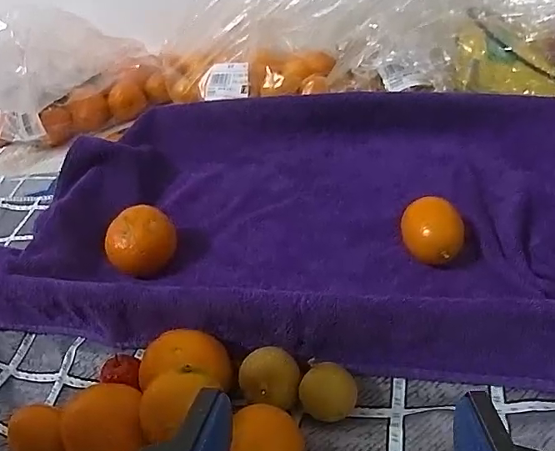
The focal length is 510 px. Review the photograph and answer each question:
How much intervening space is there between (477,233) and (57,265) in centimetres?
24.0

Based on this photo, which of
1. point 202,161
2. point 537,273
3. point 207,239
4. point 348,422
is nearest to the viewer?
point 348,422

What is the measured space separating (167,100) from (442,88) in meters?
0.284

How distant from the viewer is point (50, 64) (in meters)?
0.400

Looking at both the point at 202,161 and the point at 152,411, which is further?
the point at 202,161

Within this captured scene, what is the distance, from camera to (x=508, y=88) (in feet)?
1.181

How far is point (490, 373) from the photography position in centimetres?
19.4

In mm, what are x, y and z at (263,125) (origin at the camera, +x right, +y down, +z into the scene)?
(-11, -76, 389)

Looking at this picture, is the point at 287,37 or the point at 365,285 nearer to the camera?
the point at 365,285

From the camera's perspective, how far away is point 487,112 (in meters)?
0.333

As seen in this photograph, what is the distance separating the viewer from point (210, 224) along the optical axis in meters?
0.321

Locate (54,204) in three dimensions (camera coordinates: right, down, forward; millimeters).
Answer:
(-149, -16, 320)

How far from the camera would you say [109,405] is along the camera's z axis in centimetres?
18.4

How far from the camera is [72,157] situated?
0.341 metres

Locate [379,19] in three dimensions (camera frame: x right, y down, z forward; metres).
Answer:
(0.084, -0.180, 0.415)

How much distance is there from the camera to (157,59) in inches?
20.81

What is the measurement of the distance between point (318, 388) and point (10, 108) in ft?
1.154

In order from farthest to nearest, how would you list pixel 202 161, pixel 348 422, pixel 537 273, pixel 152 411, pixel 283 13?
1. pixel 283 13
2. pixel 202 161
3. pixel 537 273
4. pixel 348 422
5. pixel 152 411

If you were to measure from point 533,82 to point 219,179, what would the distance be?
25.1 cm

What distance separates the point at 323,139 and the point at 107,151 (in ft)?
0.516

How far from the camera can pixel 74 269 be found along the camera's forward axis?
0.291 meters

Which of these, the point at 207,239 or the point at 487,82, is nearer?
the point at 207,239

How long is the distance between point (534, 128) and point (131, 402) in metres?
0.299
